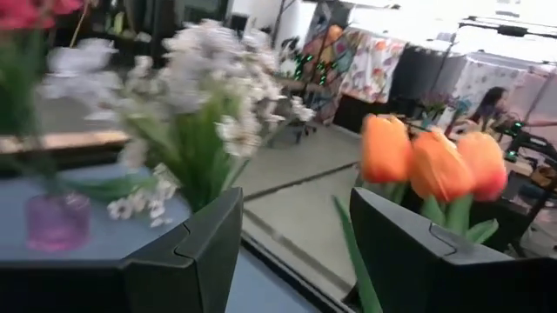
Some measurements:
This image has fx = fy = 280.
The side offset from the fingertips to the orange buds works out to 82 mm to the right.
